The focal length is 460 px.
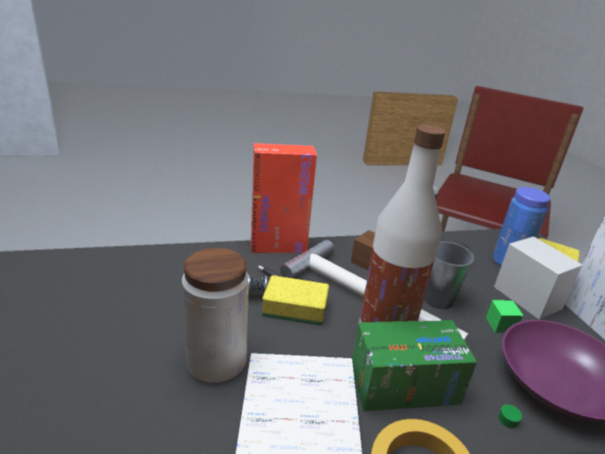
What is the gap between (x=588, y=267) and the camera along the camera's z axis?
2.231 ft

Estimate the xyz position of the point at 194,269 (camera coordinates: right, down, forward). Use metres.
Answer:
(-0.112, 0.045, 0.484)

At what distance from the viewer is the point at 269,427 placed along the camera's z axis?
476mm

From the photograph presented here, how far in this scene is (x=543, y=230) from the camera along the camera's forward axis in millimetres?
1627

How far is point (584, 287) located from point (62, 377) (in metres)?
0.731

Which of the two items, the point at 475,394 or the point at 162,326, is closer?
the point at 475,394

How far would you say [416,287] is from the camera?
53.3 cm

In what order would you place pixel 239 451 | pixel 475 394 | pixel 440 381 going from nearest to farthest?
pixel 239 451, pixel 440 381, pixel 475 394

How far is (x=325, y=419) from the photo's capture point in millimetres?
488

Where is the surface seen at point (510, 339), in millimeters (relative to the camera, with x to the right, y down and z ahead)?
(282, 152, 605)

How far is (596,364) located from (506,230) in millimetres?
267

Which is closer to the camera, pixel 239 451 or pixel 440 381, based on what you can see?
pixel 239 451

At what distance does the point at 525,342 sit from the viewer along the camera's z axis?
0.619 m

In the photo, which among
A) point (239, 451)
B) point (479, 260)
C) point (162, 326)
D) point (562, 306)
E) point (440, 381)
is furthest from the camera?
point (479, 260)

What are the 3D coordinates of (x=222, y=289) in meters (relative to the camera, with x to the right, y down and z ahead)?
(-0.082, 0.064, 0.477)

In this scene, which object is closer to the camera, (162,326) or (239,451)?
(239,451)

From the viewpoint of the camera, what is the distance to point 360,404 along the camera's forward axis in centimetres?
53.1

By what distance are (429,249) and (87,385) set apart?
0.414 meters

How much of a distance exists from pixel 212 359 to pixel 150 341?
0.119 metres

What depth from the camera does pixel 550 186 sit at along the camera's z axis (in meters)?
1.858

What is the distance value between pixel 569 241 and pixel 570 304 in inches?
83.72

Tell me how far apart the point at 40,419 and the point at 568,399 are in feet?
1.980

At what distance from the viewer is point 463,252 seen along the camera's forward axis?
0.690 meters
